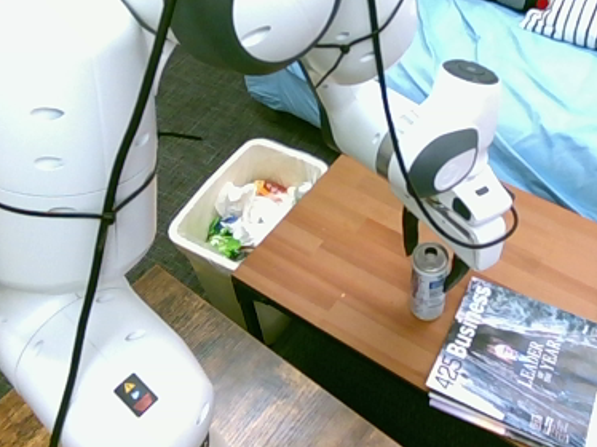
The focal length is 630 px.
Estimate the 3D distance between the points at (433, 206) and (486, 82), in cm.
21.5
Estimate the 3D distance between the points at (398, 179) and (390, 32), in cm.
23.9
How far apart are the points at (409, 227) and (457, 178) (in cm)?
23.6
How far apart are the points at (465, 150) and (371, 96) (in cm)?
12.5
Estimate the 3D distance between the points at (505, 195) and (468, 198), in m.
0.052
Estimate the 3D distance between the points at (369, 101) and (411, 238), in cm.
29.5
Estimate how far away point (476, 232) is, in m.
0.786
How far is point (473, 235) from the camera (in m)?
0.805
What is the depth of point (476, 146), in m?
0.716
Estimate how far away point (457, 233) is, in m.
0.833
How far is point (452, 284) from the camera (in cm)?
90.1
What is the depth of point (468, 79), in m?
0.708
